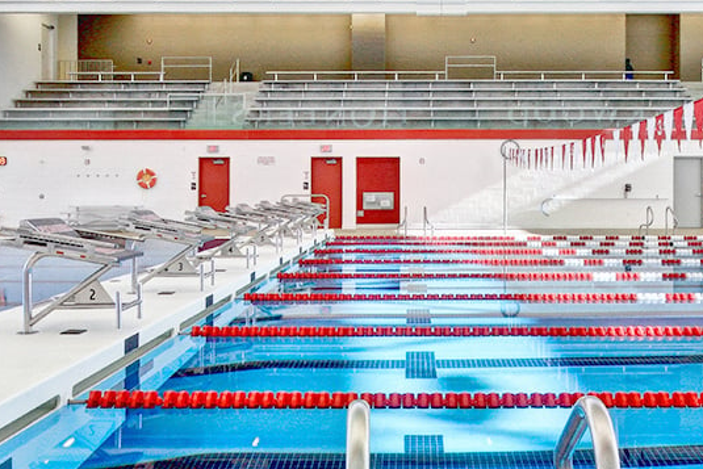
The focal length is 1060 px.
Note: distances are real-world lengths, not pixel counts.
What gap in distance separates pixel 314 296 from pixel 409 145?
15026 mm

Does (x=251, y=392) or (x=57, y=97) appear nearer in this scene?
(x=251, y=392)

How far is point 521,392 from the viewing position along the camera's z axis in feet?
18.9

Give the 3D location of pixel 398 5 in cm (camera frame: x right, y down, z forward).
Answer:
(105, -493, 2342)

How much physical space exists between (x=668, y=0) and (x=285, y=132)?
897 cm

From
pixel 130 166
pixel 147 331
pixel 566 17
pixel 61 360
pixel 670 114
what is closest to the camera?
pixel 61 360

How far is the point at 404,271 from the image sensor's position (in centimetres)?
1330

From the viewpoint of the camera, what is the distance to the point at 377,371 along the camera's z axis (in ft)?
21.3

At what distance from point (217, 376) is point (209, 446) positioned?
66.5 inches

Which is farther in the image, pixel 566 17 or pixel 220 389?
pixel 566 17

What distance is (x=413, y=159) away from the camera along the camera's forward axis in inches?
973

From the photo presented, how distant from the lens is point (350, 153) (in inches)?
978

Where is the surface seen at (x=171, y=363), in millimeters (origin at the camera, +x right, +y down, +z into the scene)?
(-1151, 831, 6846)

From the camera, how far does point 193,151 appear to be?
24.7 metres

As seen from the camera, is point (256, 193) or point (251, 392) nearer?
point (251, 392)

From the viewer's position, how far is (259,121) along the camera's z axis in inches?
991

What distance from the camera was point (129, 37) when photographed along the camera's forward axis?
30.2 metres

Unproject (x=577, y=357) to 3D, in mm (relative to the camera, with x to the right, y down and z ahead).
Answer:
(1467, 801, 6768)

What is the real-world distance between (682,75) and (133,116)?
47.2 ft

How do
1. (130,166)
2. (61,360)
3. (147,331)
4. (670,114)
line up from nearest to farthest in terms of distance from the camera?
(61,360) → (147,331) → (670,114) → (130,166)

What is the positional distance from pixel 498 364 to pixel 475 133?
18287 mm

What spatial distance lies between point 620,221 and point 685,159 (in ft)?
7.03

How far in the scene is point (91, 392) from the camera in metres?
5.62
